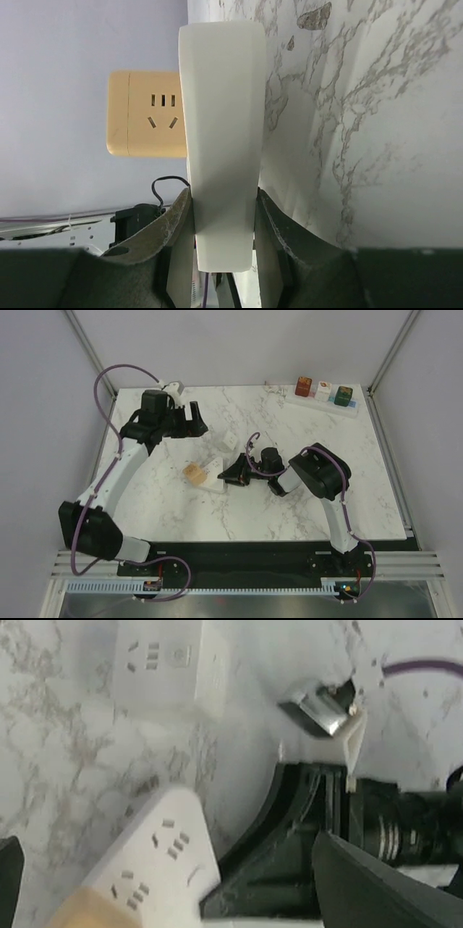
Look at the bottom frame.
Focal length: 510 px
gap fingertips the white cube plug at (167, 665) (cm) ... 18
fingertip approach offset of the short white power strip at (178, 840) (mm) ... 99
